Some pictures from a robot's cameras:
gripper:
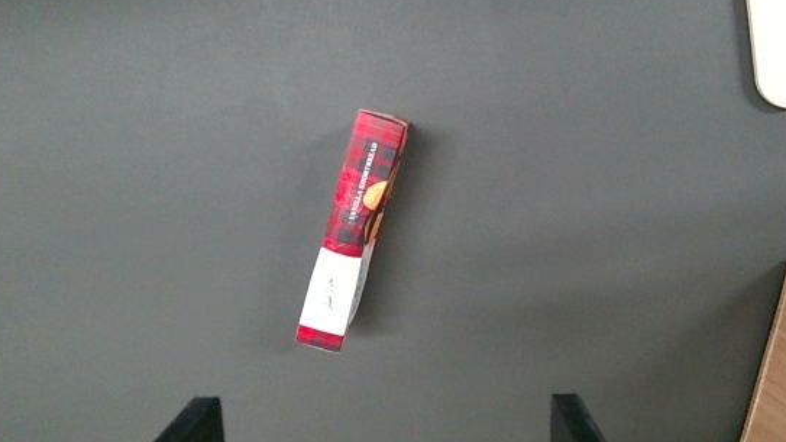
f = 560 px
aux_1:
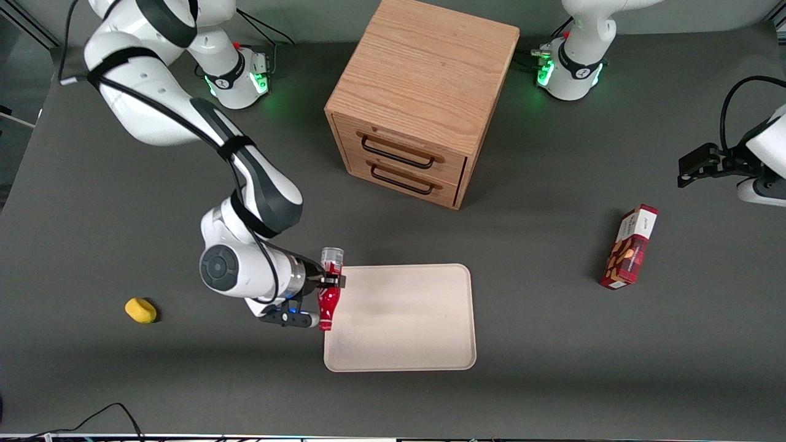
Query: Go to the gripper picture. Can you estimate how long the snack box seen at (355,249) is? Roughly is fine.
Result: 22 cm
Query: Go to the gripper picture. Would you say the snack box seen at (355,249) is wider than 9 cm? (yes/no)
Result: No
